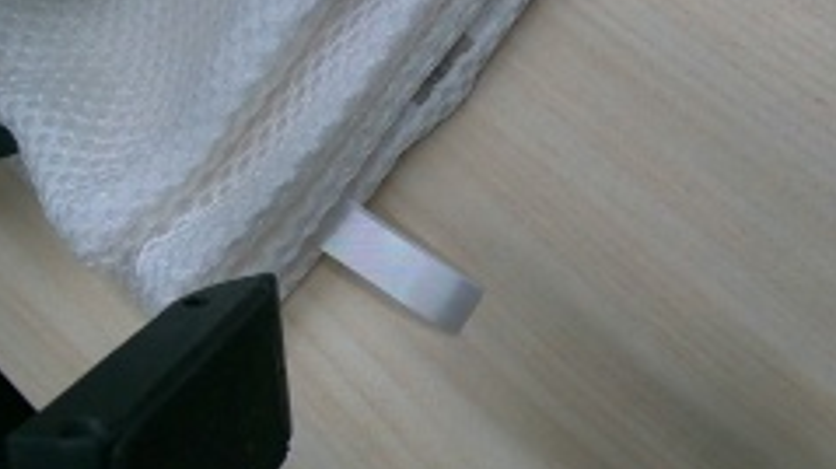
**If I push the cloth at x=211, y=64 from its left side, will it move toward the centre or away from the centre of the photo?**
Toward the centre.

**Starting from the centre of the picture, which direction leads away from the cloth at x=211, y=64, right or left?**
Right.

